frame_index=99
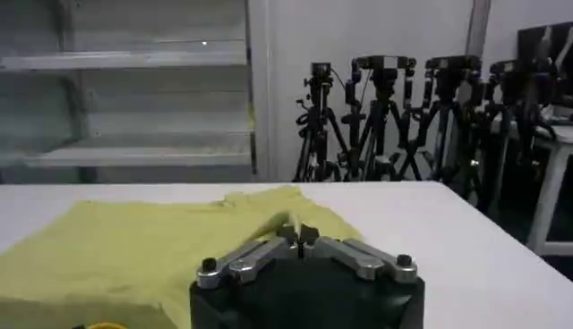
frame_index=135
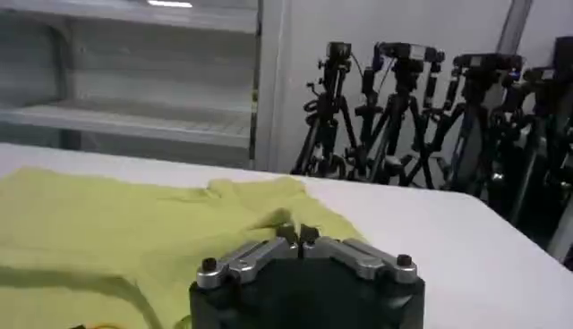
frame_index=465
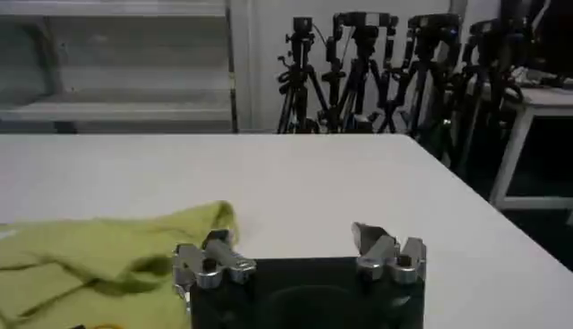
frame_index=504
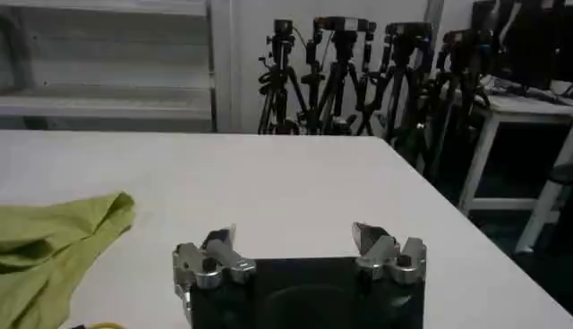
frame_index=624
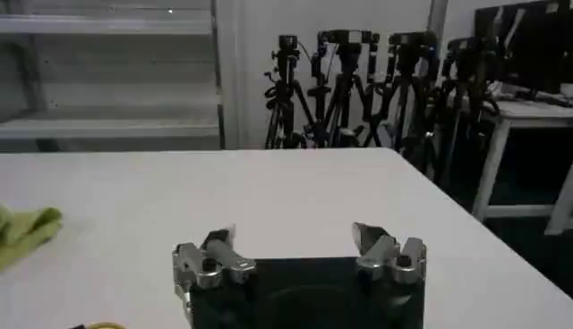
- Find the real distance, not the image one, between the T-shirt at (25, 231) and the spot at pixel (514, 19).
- 183.0 centimeters
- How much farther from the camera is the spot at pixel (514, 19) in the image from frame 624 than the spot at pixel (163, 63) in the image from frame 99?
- 27.5 centimeters
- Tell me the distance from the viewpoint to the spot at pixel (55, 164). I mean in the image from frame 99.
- 114.2 centimeters
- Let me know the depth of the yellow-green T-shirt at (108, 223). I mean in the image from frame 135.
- 35.1 centimeters
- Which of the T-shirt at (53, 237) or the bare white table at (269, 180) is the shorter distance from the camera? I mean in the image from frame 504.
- the T-shirt
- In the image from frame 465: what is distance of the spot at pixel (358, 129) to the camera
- 133.4 centimeters
